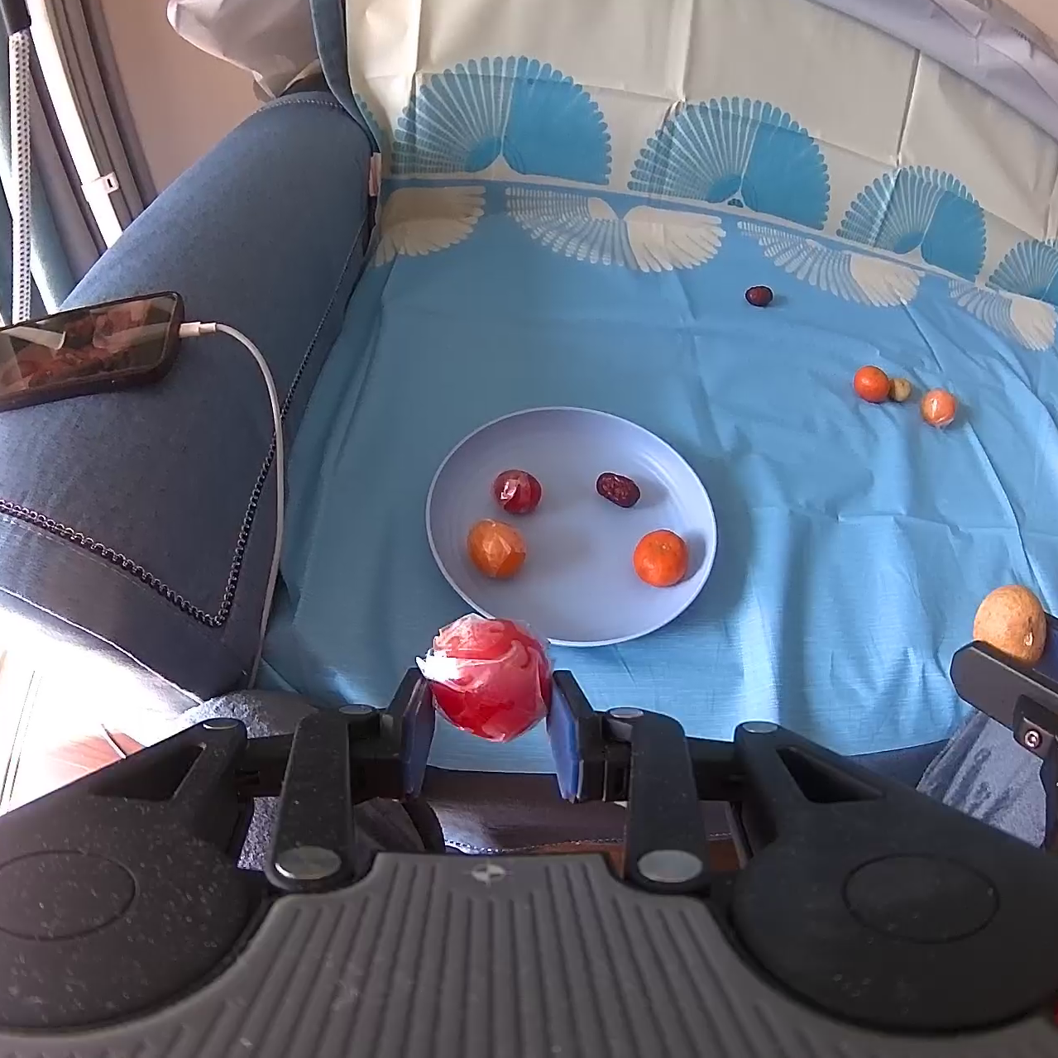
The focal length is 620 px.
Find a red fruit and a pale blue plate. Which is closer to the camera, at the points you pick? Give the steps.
Red fruit: pixel (490, 675), depth ≈ 13.9 cm
Pale blue plate: pixel (577, 589), depth ≈ 39.9 cm
Comparison: 13.9 < 39.9
Closer to the camera: red fruit
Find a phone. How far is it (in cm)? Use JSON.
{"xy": [122, 342], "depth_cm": 30.4}
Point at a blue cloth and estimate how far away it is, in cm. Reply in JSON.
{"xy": [867, 529], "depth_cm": 43.0}
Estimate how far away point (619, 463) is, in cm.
45.6
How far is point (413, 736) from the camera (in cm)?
11.2
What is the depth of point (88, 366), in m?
0.291
